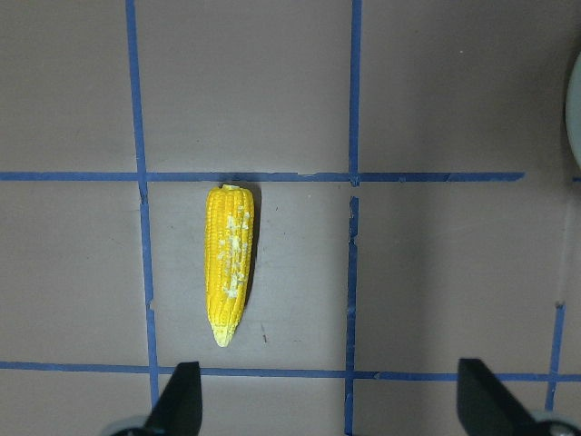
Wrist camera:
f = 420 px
Question: From fingertips to the corn at x=231, y=203, what's the distance?
Answer: 29.7cm

